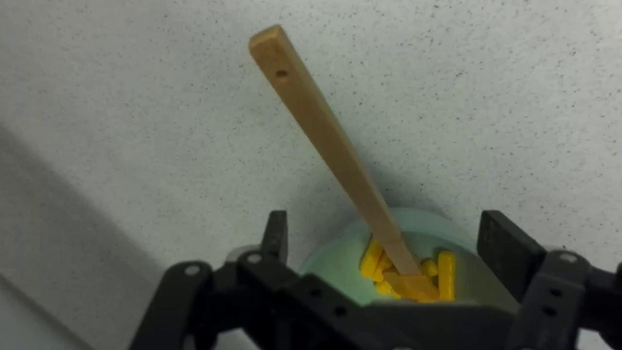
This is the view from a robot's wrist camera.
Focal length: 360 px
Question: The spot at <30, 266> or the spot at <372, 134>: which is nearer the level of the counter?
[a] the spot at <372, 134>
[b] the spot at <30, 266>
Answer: a

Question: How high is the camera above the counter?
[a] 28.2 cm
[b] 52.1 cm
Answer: a

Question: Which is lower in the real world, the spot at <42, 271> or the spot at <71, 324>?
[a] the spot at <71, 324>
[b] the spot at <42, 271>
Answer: b

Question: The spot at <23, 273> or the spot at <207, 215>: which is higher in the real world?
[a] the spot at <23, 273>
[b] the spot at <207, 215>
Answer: a

